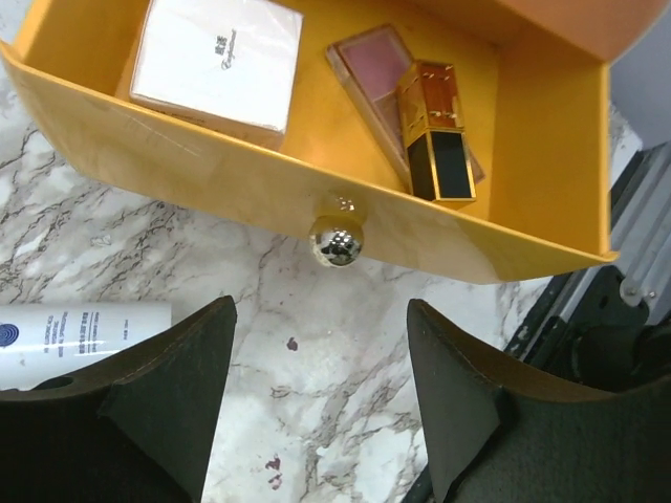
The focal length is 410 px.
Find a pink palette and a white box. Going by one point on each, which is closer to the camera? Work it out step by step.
Pink palette: pixel (367, 63), depth ~ 22.3 cm
White box: pixel (215, 63), depth ~ 15.0 cm
Depths: 15.0 < 22.3
Closer to the camera: white box
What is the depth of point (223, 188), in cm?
15.7
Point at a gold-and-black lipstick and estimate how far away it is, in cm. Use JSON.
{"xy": [435, 131], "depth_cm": 20.1}
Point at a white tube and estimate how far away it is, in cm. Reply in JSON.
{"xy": [84, 330], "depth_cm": 22.1}
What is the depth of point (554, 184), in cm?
20.3
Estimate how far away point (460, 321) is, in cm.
34.6
